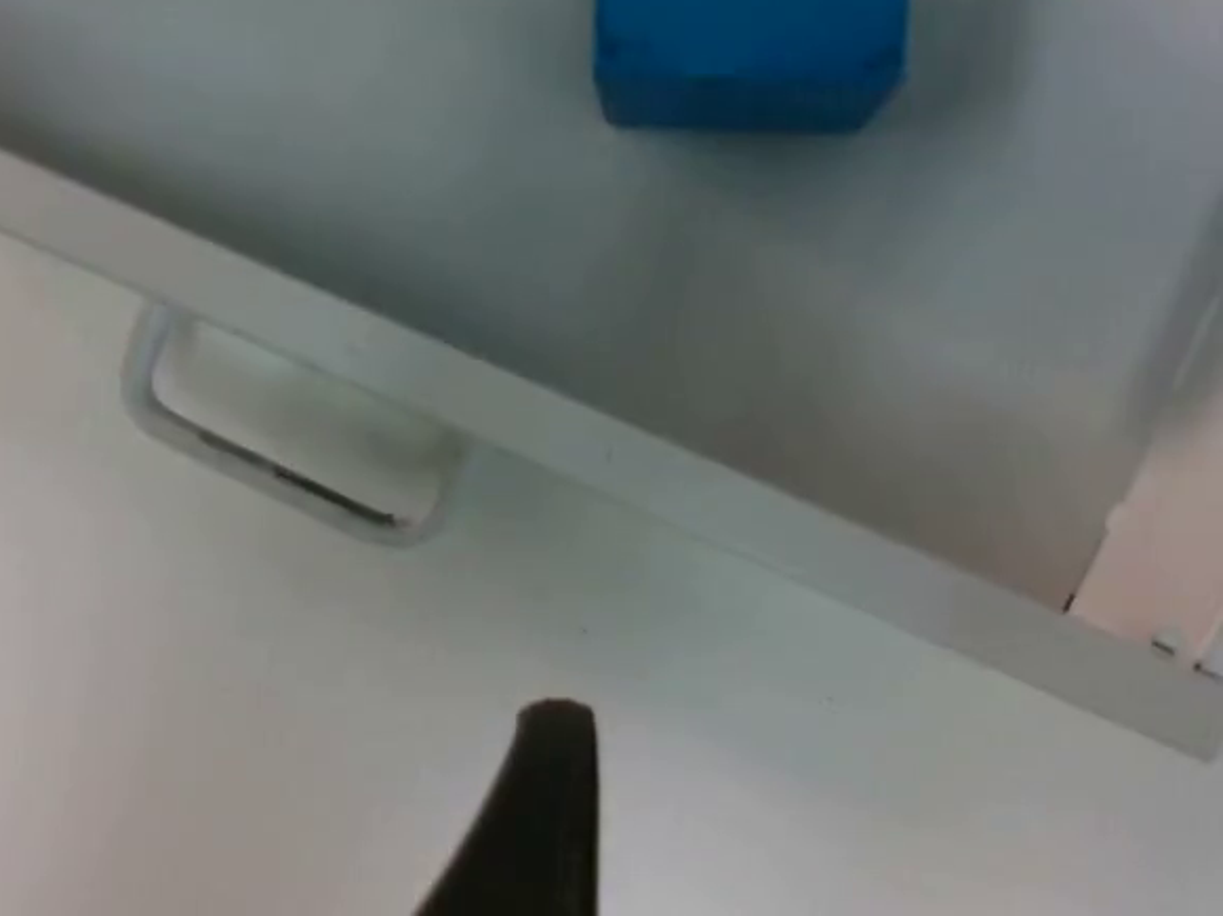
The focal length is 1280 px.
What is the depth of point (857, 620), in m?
0.259
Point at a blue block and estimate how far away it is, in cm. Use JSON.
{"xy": [744, 15], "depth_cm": 21.3}
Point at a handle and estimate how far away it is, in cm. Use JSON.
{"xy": [173, 430], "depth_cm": 26.8}
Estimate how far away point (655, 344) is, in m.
0.264
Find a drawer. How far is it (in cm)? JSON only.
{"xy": [897, 359], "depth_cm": 26.1}
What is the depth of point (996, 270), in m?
0.261
